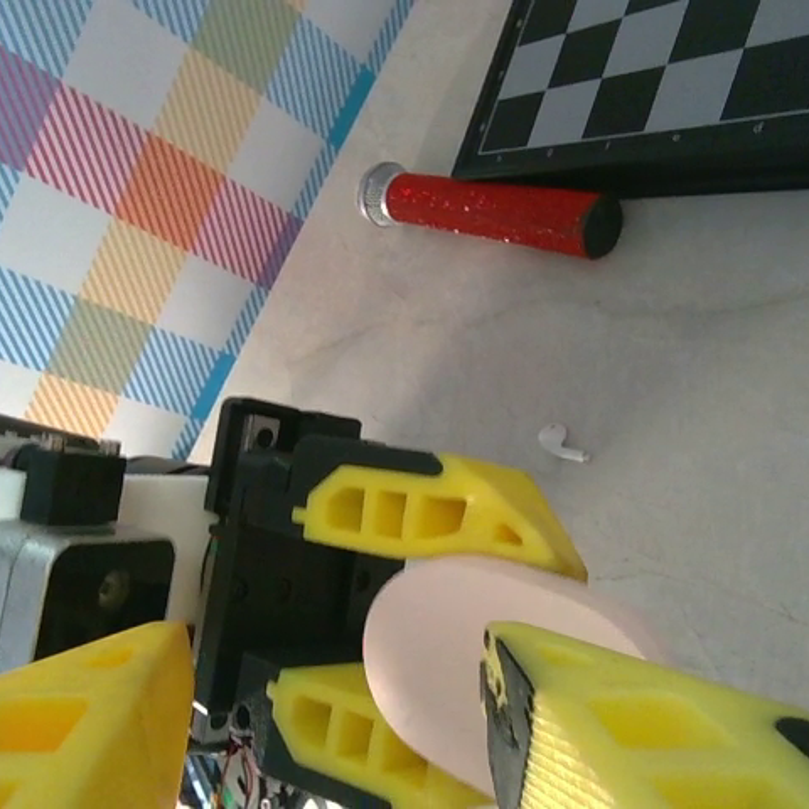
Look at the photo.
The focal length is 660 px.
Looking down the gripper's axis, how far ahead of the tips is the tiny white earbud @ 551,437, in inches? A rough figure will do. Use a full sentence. Depth-wise, along the approach, the tiny white earbud @ 551,437 lies in front of the fingers by 11 inches.
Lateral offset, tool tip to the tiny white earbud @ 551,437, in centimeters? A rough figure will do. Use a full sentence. The lateral move that lines the hand up with the tiny white earbud @ 551,437 is 13 centimeters right.
